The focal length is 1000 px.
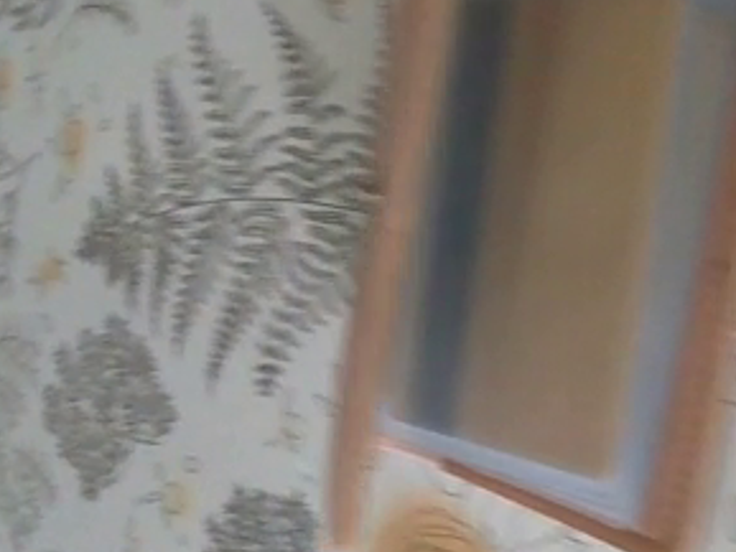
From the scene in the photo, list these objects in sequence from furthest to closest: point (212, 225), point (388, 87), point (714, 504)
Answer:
point (212, 225), point (388, 87), point (714, 504)

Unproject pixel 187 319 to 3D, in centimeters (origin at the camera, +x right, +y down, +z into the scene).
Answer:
(-4.9, 1.2, 27.8)

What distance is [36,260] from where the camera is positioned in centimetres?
34.2

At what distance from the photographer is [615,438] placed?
0.564ft

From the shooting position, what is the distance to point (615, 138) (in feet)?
0.589

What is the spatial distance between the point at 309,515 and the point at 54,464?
0.414 ft

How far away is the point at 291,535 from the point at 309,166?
3.54 inches

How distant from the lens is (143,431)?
29.2 cm

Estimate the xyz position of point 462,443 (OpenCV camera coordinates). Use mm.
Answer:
(20, 35, 203)

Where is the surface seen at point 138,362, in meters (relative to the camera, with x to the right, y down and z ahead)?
(-0.066, 0.025, 0.295)

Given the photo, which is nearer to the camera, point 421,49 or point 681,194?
point 681,194

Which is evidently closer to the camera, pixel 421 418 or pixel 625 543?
pixel 625 543

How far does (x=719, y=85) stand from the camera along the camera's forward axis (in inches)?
6.54

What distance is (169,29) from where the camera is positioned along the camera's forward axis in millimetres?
289

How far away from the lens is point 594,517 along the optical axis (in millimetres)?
180

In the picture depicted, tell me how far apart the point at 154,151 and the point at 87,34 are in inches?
2.22

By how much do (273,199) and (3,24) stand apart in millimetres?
169

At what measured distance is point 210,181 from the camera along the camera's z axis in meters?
0.272

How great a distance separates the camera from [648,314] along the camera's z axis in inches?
6.74

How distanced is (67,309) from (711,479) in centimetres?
22.6

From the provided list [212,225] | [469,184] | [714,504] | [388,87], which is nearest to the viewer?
[714,504]

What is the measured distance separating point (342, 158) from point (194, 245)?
0.061m

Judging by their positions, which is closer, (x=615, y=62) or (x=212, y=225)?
(x=615, y=62)
